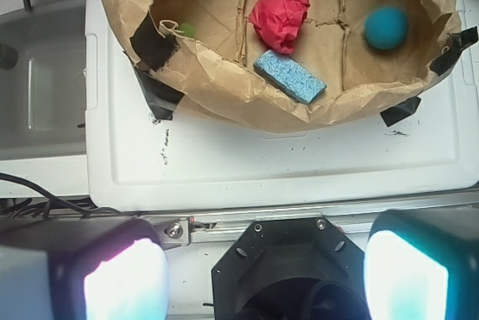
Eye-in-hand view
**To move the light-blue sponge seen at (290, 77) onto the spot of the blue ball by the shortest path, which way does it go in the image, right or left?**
right

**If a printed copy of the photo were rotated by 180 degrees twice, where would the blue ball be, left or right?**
right

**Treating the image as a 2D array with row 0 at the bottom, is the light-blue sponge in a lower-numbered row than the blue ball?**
yes

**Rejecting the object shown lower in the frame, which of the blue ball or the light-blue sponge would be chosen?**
the blue ball

